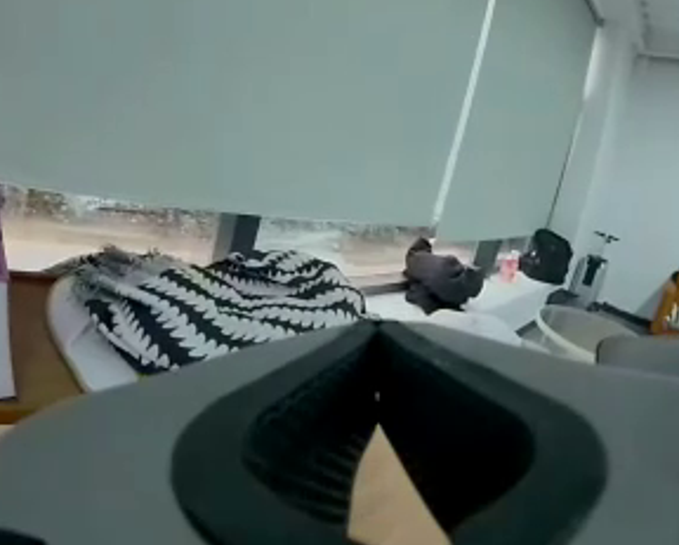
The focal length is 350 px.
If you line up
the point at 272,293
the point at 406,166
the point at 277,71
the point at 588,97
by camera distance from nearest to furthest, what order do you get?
1. the point at 272,293
2. the point at 277,71
3. the point at 406,166
4. the point at 588,97

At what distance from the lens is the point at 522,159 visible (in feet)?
6.121

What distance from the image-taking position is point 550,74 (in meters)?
1.732

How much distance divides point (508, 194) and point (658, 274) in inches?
88.78

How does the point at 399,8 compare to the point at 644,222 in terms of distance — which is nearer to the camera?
the point at 399,8

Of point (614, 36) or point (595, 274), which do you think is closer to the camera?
point (614, 36)

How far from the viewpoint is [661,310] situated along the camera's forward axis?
2.417 m

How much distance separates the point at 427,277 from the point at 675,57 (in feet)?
11.541

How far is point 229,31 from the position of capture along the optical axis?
2.228 ft

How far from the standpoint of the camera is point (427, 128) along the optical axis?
4.037 ft

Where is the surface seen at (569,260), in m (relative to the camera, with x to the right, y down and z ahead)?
(1.714, 0.003, 2.431)

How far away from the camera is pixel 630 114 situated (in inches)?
103.80

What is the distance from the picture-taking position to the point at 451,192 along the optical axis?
1491 mm

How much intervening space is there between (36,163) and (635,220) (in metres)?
4.110

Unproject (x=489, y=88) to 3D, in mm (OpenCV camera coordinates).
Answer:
(690, -805, 1373)

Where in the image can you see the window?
[111,227]

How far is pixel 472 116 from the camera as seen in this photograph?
1376 mm

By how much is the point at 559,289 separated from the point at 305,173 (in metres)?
2.509
